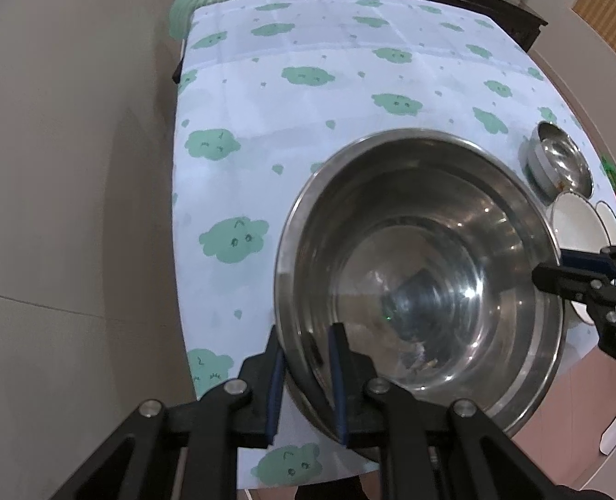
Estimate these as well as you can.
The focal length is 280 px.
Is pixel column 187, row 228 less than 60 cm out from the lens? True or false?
True.
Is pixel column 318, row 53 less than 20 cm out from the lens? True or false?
False.
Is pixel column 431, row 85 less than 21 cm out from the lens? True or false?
False.
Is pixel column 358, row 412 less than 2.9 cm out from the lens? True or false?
False.
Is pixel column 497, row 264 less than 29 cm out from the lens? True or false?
True.
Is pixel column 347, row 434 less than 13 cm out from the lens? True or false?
True.
